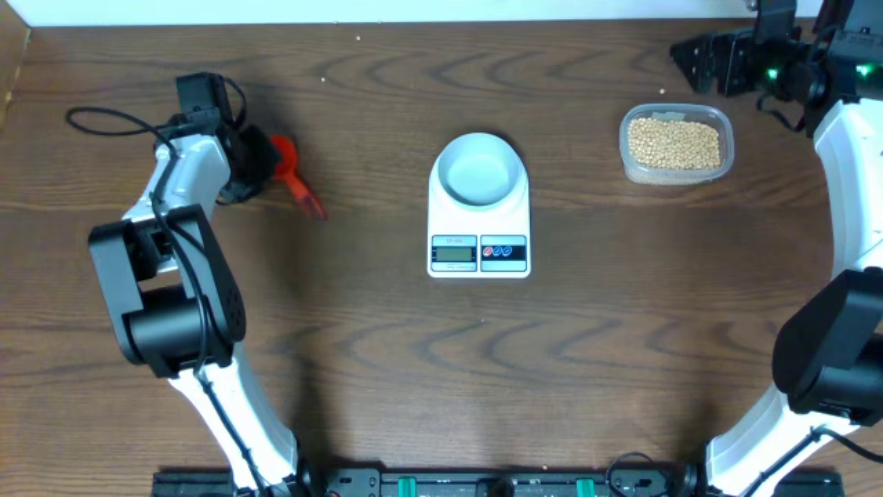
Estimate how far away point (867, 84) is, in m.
0.54
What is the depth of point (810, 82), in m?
0.57
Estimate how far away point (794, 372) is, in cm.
49.8
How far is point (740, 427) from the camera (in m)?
0.64
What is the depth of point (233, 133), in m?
0.74
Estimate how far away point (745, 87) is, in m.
0.71
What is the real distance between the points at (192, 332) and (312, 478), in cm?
28.4
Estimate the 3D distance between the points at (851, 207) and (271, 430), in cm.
58.1
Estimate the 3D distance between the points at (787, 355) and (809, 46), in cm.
34.7
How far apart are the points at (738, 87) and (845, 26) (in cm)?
13.2
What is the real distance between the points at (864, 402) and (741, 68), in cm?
38.1
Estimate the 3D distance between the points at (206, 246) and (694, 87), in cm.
55.8
